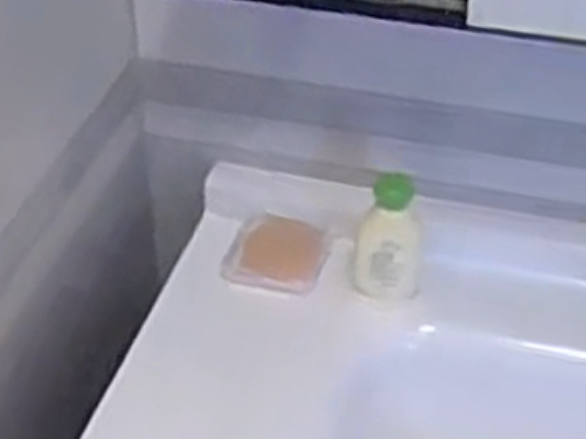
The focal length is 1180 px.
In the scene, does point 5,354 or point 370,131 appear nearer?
point 5,354

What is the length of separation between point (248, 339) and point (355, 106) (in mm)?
227

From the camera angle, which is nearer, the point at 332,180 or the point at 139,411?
the point at 139,411

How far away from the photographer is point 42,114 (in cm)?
92.3

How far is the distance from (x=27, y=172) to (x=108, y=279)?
0.211m

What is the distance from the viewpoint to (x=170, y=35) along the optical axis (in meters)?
1.047

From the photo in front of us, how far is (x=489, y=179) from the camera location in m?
1.020

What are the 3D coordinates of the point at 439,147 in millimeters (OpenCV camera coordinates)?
(128, -63, 1024)

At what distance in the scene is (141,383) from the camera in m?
0.944

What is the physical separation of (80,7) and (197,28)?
119 mm

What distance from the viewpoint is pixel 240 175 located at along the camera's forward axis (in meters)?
1.109

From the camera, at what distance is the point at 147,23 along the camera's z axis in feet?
3.473

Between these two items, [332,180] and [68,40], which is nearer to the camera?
[68,40]

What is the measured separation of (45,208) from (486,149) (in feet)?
1.232

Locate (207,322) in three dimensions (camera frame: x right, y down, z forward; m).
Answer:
(-0.072, 0.087, 0.998)

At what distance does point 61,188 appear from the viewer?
984 mm

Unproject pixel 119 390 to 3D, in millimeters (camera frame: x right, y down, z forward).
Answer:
(-137, 135, 940)

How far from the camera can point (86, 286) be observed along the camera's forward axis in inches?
42.07

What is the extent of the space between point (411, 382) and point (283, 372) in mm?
120

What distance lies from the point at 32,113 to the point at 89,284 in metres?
0.216

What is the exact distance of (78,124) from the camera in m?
0.985
